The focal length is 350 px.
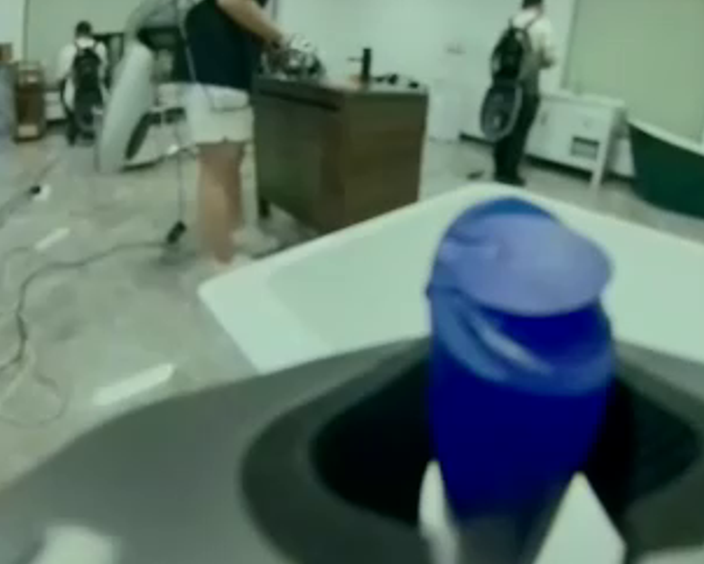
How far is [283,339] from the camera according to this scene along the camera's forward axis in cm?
43.2

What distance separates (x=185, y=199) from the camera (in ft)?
7.241

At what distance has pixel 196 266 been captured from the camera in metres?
1.602

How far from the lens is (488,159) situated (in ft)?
10.181

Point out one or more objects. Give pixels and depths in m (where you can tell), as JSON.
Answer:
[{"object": "person", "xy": [236, 66], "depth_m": 1.060}, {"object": "blue cap", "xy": [518, 339]}]

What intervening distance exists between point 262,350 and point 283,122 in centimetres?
131.4

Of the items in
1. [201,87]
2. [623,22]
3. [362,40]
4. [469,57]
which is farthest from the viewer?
[362,40]

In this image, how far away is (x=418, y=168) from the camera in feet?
5.075

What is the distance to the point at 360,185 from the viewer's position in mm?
1372

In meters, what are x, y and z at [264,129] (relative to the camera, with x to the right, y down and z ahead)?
(-0.446, -0.681, 1.631)

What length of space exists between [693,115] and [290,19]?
5.277m

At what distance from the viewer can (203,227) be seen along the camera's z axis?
1449mm

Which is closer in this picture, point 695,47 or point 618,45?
point 695,47

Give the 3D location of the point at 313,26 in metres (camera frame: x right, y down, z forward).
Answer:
(-0.849, -3.613, 4.506)

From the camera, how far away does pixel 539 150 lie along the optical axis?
2.737m

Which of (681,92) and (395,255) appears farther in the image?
(681,92)

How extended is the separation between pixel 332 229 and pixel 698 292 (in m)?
1.250

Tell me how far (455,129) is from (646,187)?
220.9cm
